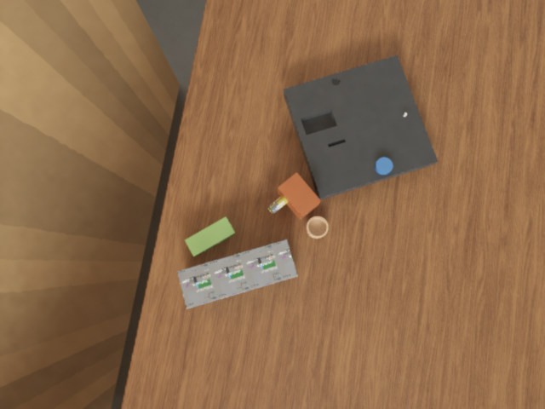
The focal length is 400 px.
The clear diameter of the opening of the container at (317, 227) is 3.1 centimeters.
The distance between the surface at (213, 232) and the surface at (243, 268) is 9.1 centimeters.
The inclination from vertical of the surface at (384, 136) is 90 degrees.
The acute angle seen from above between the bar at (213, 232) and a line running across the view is 30 degrees.
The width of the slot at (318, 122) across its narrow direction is 3.1 centimeters.
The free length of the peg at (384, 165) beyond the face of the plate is 0.8 centimeters.
